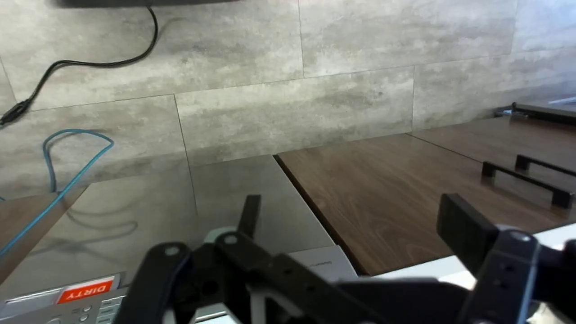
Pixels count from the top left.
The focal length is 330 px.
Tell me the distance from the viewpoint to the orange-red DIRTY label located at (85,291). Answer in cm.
Approximately 52.9 centimeters.
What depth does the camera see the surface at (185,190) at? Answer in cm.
Approximately 89.0 centimeters.
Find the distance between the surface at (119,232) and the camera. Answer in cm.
Approximately 70.0 centimeters.
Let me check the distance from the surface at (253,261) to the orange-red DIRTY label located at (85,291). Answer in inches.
Approximately 22.1 inches.
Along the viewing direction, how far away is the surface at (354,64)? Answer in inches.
Approximately 47.1 inches.
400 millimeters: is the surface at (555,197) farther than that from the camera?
Yes.
